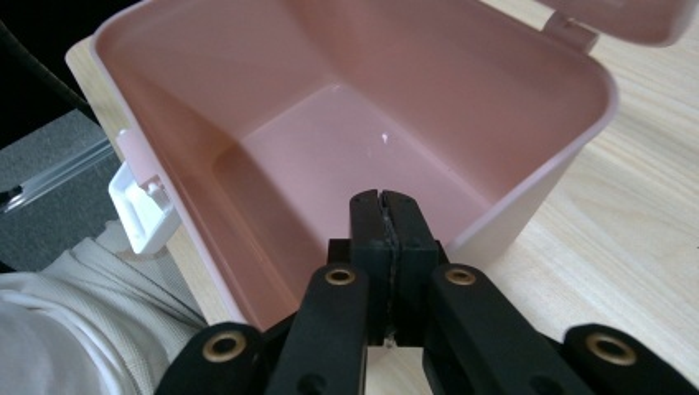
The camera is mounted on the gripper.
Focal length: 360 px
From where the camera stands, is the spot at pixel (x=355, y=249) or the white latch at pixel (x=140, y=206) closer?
The spot at pixel (x=355, y=249)
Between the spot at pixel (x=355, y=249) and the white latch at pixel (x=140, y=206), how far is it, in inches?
4.7 inches
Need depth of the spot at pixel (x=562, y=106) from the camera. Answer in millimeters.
154 millimeters
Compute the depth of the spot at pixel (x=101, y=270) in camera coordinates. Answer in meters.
0.360 meters
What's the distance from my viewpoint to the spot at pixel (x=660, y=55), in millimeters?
296 millimeters
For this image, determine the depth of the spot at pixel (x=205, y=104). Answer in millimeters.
264 millimeters
